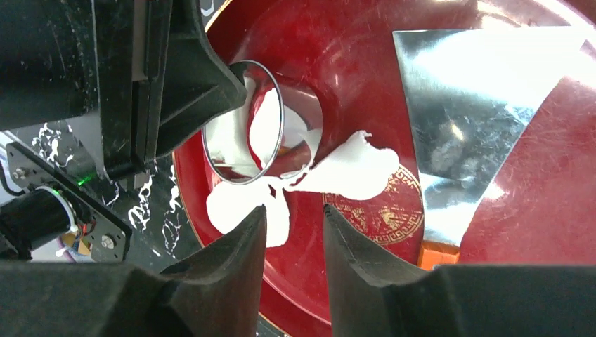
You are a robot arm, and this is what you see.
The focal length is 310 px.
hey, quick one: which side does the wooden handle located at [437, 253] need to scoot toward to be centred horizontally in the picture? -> Left
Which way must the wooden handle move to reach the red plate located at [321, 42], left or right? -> Left
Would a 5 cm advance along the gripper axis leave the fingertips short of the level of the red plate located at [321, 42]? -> Yep
